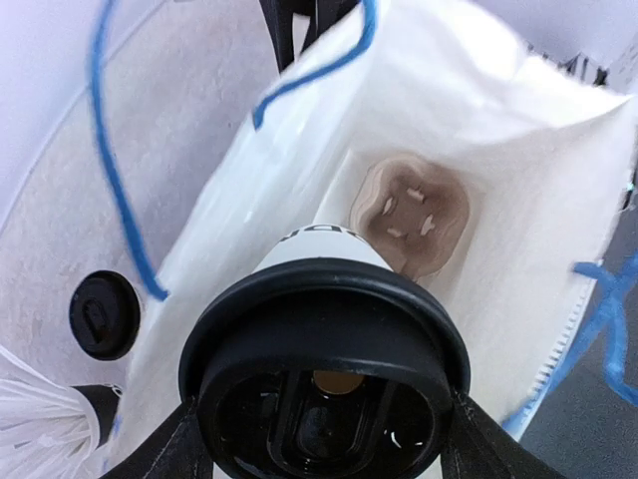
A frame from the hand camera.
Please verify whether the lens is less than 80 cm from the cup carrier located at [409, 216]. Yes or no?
Yes

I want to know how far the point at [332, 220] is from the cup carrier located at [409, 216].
~9.2 cm

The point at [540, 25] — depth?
~44.4 cm

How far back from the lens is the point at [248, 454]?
~8.1 cm

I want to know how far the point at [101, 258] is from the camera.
~42.4 cm

